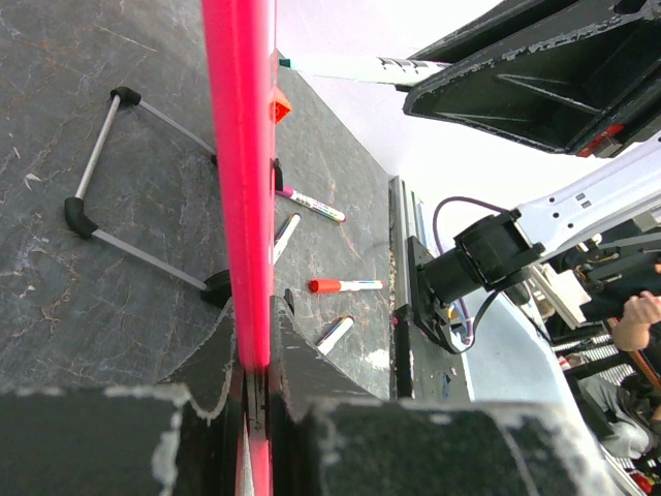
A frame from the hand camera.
Are my fingertips within 23 inches of the white marker @ (283, 238)?

yep

